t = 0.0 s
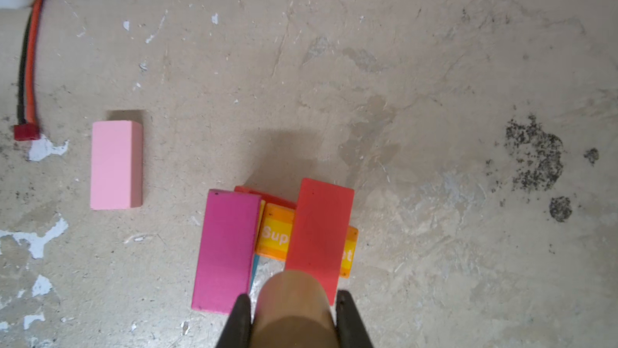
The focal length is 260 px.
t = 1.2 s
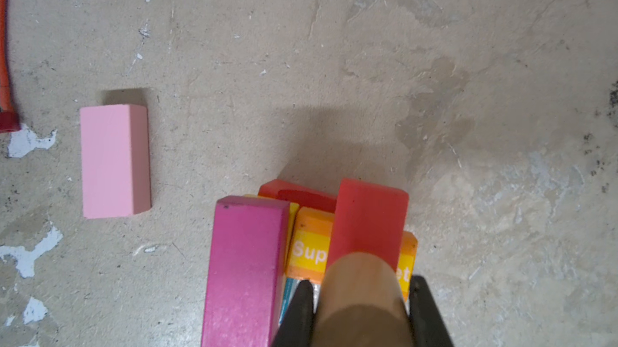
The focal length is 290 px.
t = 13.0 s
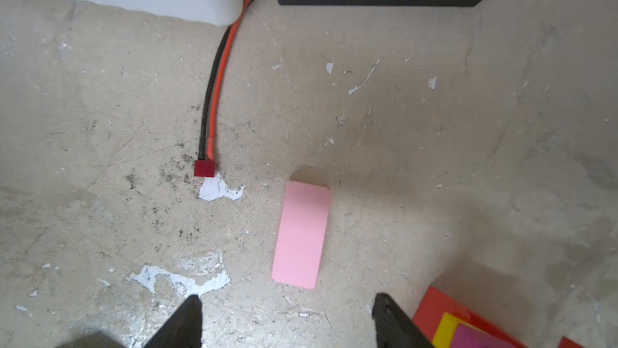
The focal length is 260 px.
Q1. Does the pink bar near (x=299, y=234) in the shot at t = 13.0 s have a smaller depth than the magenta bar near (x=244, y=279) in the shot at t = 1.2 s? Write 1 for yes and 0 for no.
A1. 0

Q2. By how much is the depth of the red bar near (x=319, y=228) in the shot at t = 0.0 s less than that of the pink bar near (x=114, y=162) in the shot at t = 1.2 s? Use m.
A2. 0.025 metres

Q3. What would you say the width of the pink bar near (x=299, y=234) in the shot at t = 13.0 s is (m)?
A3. 0.029 metres

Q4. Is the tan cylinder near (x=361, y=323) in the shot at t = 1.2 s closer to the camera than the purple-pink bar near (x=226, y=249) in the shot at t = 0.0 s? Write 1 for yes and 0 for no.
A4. 1

